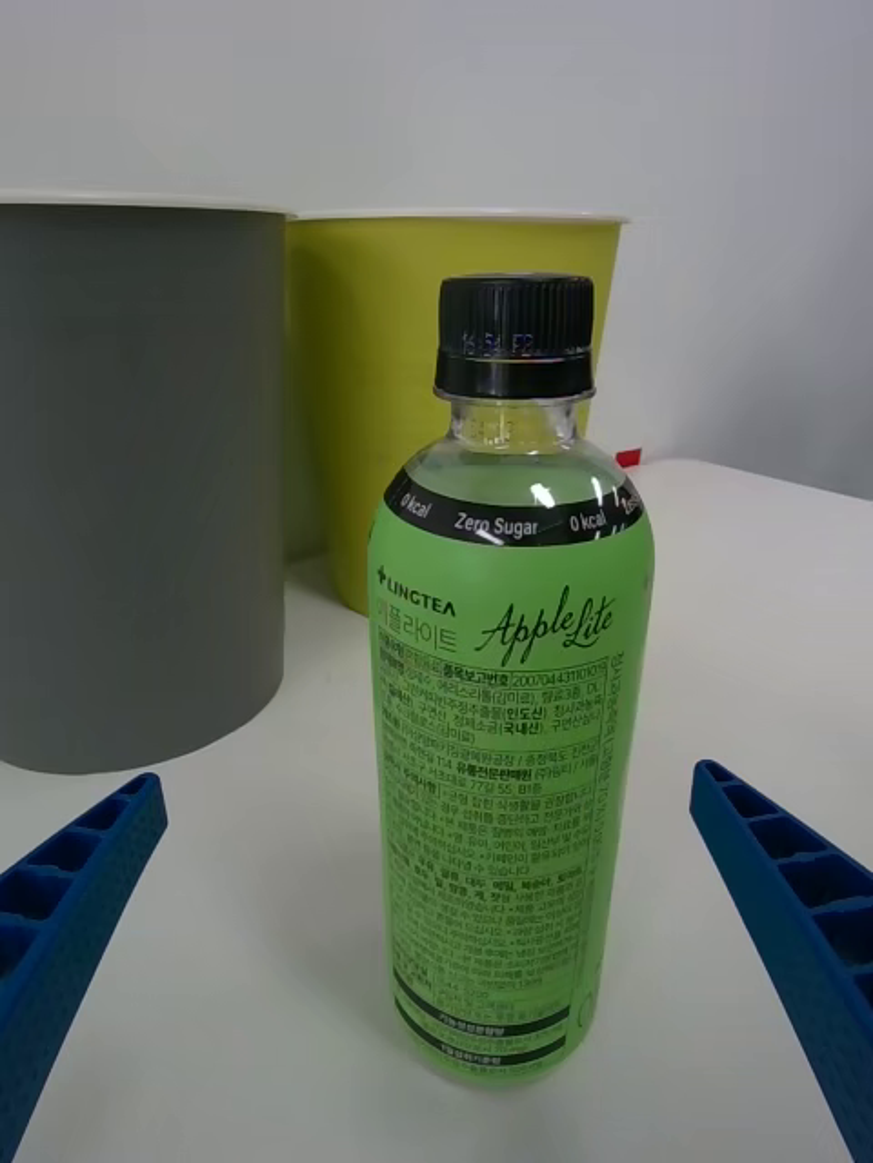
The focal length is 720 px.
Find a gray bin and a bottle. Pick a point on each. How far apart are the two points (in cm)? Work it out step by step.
Gray bin: at (140, 393), depth ≈ 25.6 cm
Bottle: at (510, 591), depth ≈ 13.2 cm
Difference in the image plane ≈ 13.9 cm
Depth difference = 25.6 − 13.2 = 12.4 cm
Straight-line distance = √(difference in the image plane² + depth difference²) = √(13.9² + 12.4²) = 18.6 cm
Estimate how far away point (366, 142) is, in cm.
46.4
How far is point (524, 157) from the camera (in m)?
0.537
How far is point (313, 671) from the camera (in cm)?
39.8
